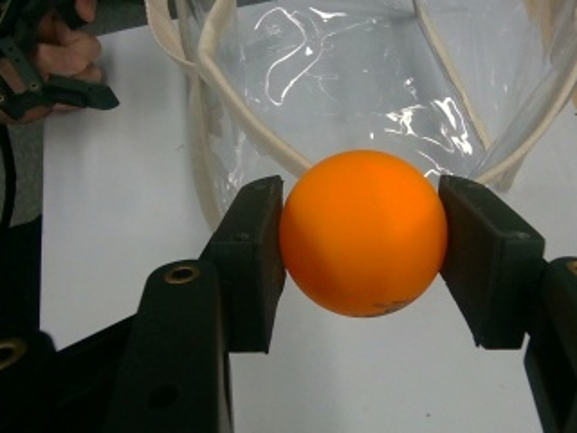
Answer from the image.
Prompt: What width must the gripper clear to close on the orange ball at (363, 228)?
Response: 0.040 m

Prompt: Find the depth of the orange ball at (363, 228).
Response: 0.089 m

